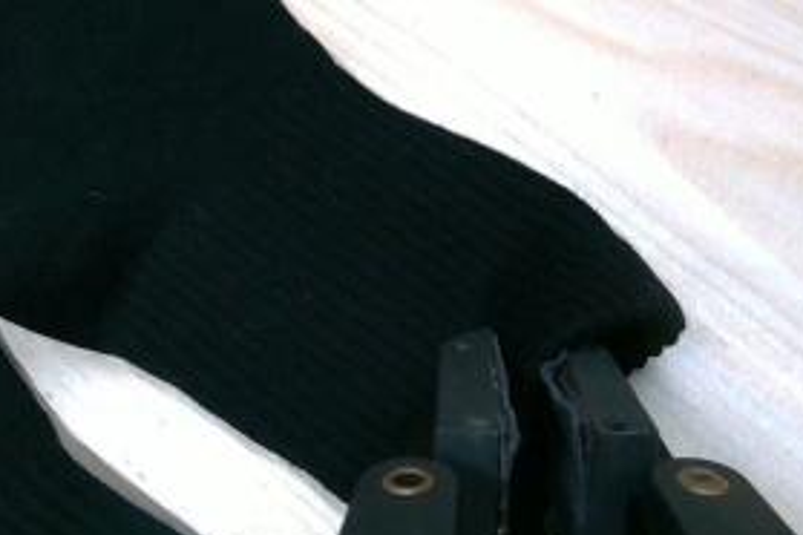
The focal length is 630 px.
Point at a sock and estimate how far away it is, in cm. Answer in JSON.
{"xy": [248, 234], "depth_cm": 11.6}
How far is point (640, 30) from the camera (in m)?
0.14
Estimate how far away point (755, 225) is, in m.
0.12
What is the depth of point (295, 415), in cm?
9.8
